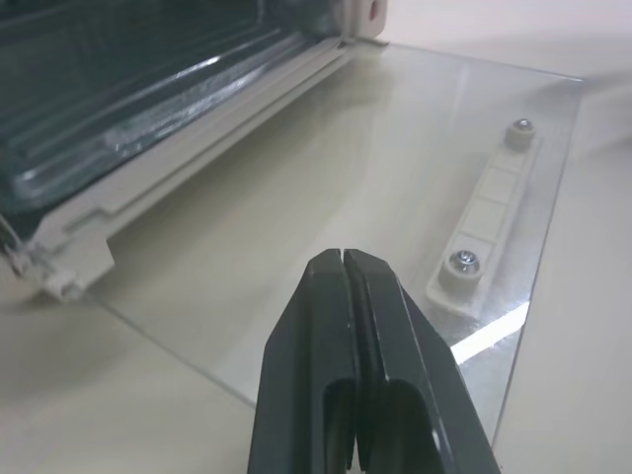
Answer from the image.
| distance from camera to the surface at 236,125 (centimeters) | 19.3 |
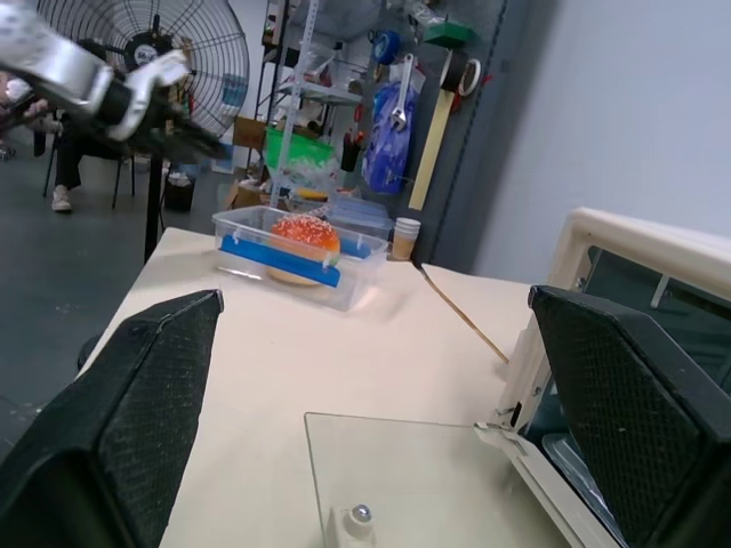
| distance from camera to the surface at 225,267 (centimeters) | 57.7 |
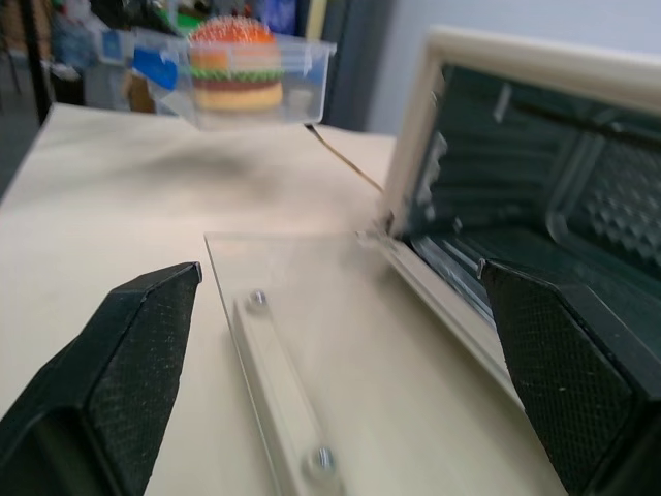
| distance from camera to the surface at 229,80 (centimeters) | 34.7 |
